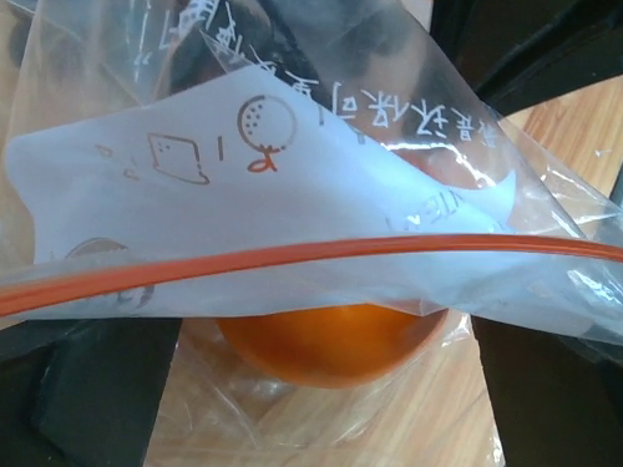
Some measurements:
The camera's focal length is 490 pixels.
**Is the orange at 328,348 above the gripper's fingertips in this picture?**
no

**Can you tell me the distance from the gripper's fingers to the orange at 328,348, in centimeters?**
2.4

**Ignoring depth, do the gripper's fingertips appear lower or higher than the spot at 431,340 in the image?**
higher

